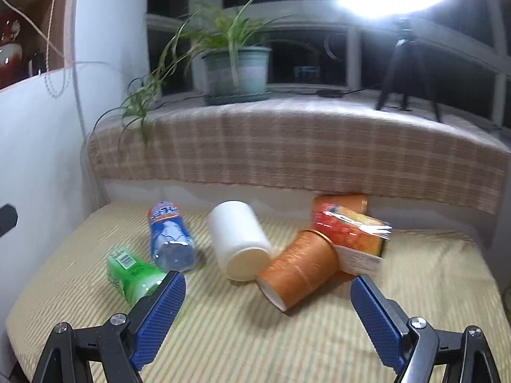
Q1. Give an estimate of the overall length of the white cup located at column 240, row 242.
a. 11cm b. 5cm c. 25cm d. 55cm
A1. a

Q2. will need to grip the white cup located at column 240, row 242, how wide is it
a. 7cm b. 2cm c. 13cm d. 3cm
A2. a

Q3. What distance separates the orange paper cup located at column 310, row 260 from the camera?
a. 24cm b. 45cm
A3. a

